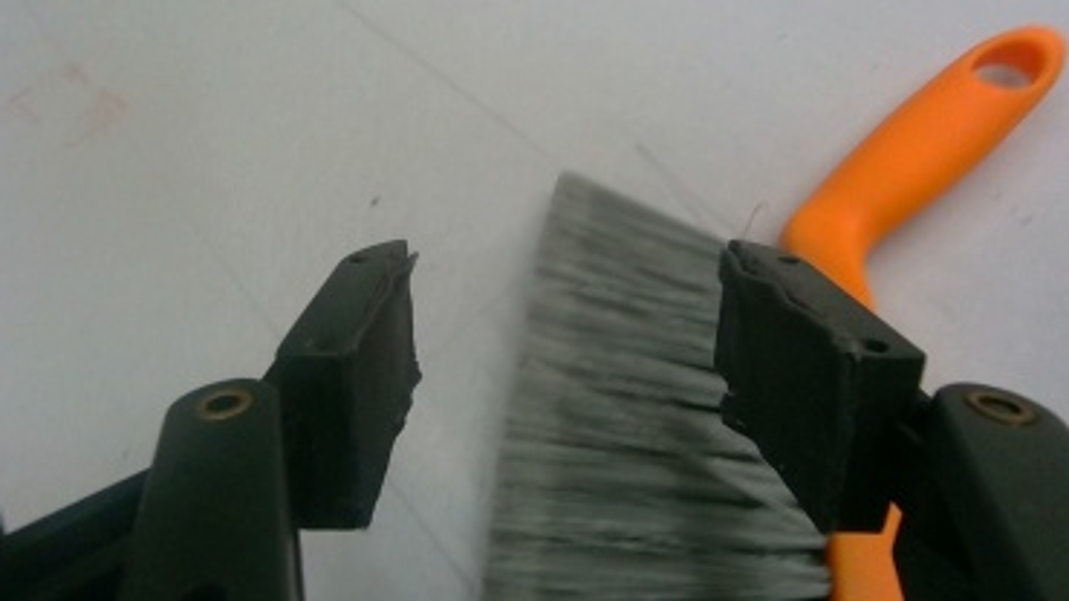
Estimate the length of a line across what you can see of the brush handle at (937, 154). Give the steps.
True size ≈ 2.3 cm
Endpoints: (892, 117), (964, 176)
Size in the image = √((964 - 892)² + (176 - 117)²) = 93 px
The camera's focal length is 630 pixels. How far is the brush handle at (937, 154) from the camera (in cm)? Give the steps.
Distance from the camera = focal length · true size / size in the image = 630 · 2.3 / 93 = 15.6 cm
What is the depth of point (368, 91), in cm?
21.3
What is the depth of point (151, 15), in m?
0.249
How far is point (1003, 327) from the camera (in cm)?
14.9
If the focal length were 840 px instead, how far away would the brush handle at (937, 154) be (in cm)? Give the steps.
Distance from the camera = focal length · true size / size in the image = 840 · 2.3 / 93 = 20.8 cm
